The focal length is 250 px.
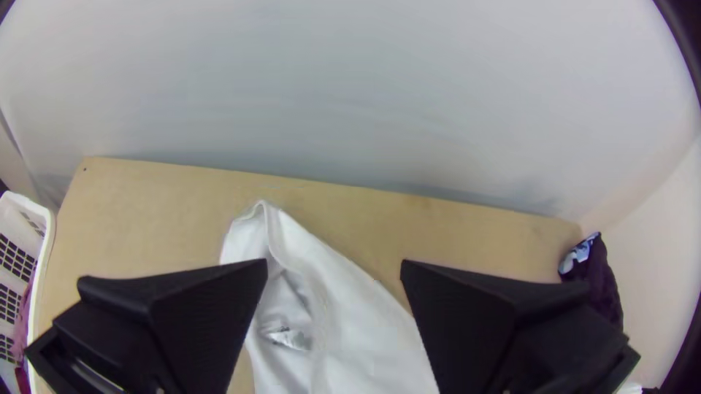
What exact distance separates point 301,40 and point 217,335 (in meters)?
0.248

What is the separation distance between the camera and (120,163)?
296mm

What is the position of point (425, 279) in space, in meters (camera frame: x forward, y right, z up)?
(0.088, 0.035, -0.030)

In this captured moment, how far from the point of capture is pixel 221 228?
0.289 metres

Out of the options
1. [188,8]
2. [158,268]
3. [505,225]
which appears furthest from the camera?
[505,225]

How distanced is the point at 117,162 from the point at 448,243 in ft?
1.775

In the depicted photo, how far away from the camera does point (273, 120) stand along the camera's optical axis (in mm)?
295

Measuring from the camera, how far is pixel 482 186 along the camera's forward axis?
0.429m

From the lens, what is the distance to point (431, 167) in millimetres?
380

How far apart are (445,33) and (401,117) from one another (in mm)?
126

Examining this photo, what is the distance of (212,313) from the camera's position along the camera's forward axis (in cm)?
6.5

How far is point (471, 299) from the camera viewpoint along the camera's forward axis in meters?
0.060

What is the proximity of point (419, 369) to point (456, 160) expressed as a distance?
12.25 inches

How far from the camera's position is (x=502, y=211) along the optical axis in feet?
1.338

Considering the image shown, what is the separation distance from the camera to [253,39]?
203mm

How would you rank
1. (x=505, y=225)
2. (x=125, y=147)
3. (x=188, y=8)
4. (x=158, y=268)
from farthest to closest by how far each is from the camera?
(x=505, y=225) > (x=125, y=147) > (x=158, y=268) > (x=188, y=8)

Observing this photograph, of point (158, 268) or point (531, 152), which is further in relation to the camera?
point (531, 152)

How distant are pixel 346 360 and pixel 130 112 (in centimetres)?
41.1

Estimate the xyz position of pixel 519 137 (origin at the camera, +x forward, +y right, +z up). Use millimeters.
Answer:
(320, 306, 106)

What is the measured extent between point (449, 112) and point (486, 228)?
0.216 meters

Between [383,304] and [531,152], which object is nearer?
[383,304]

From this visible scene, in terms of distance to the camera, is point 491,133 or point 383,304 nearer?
point 383,304

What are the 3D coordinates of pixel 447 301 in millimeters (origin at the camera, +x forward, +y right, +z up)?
(72, 38, -33)
